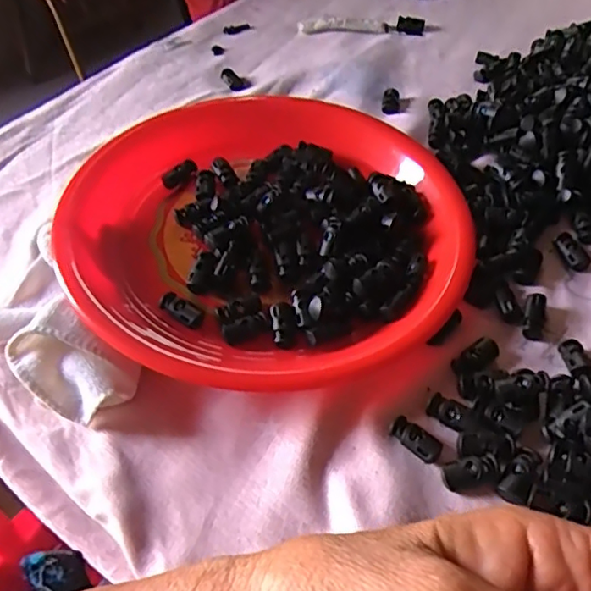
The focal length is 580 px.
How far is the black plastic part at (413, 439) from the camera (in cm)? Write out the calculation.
Edges: (394, 421), (439, 457)
Real span ~ 3.0 cm
Apparent span = sqrt((439 - 394)**2 + (457 - 421)**2) = 58 px
Depth = focal length * real span / apparent span = 580 * 3.0 / 58 = 30.0 cm
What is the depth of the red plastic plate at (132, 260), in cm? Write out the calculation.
Edges: (51, 242), (474, 242)
Real span ~ 27.6 cm
Apparent span = 474 - 51 = 423 px
Depth = focal length * real span / apparent span = 580 * 27.6 / 423 = 37.8 cm
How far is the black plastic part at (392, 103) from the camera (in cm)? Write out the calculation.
Edges: (391, 88), (391, 115)
Real span ~ 2.3 cm
Apparent span = 115 - 88 = 27 px
Depth = focal length * real span / apparent span = 580 * 2.3 / 27 = 49.4 cm
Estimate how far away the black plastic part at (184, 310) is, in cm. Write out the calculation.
Edges: (162, 297), (202, 323)
Real span ~ 2.8 cm
Apparent span = sqrt((202 - 162)**2 + (323 - 297)**2) = 48 px
Depth = focal length * real span / apparent span = 580 * 2.8 / 48 = 33.8 cm
